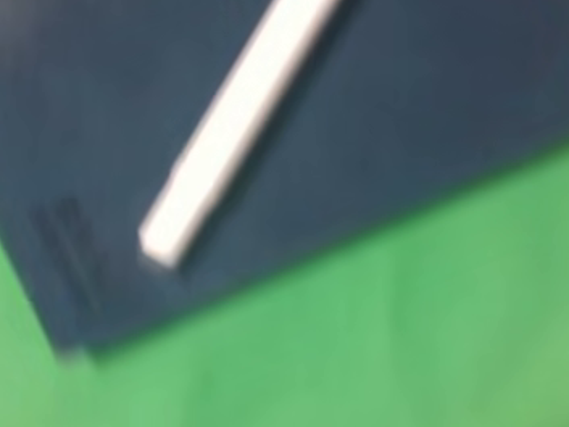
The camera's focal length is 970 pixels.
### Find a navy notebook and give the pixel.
(68, 60)

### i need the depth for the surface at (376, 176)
Approx. 31.8cm.

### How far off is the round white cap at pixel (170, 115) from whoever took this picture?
Not in the image.

